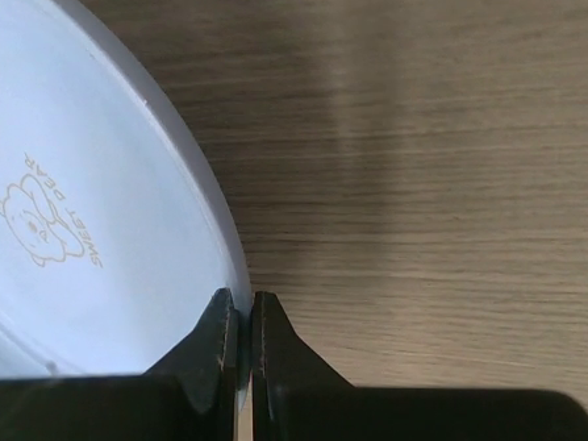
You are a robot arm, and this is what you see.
Find the distance between point (312, 90) and the camera.
1) 10.3 cm
2) 18.6 cm
2
Less than 8 cm between the lens and point (586, 262)?
1) Yes
2) No
2
Tell me how far into the scene point (125, 246) sits, measured from the camera.
1) 17.4 cm
2) 10.7 cm
1
Distance of point (70, 166) from the lens?
1) 10.6 cm
2) 6.6 cm
3) 17.0 cm
3
Distance from point (586, 262) to point (483, 66)?
1) 11.1 cm
2) 7.1 cm
2
i need the depth for point (483, 66)
1) 36.6 cm
2) 16.8 cm
3) 3.6 cm
4) 7.7 cm
2
